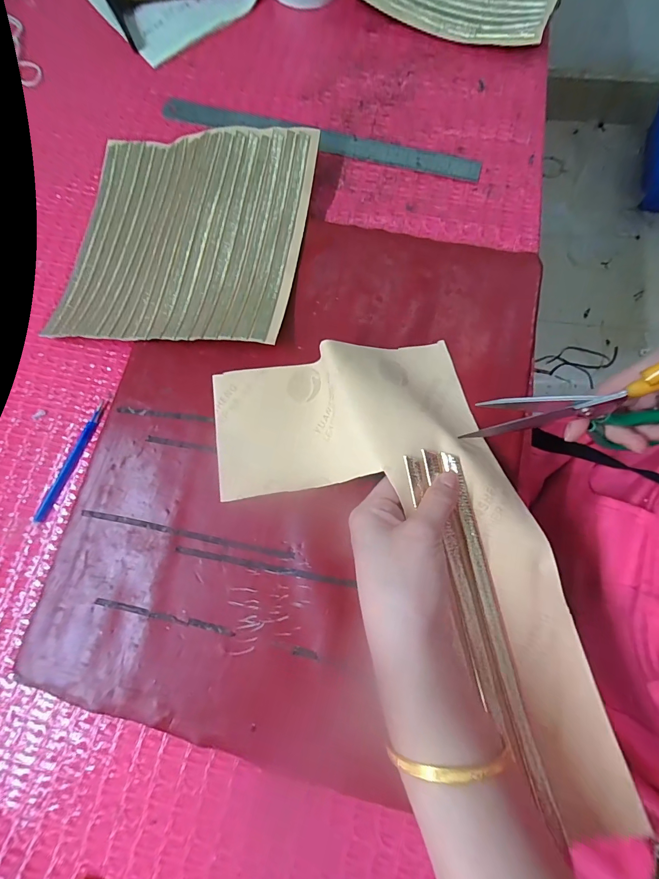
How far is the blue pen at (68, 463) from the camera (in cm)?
29.5
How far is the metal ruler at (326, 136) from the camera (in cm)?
35.2
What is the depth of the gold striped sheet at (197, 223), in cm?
32.0
